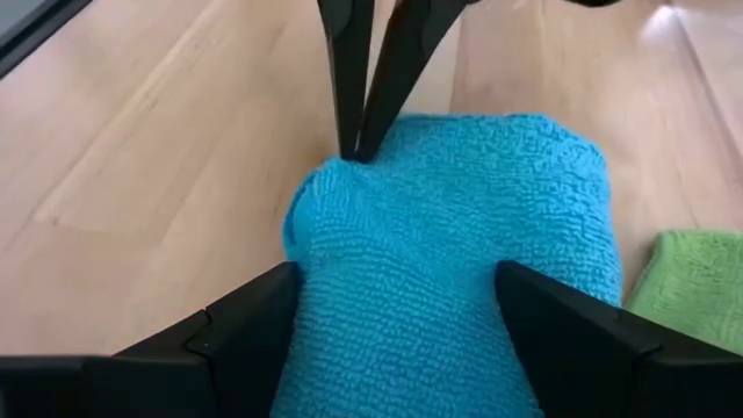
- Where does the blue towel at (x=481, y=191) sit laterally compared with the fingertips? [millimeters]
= right: 25
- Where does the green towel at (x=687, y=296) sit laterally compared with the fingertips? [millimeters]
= right: 89
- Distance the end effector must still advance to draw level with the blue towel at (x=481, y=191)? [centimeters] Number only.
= 1.8
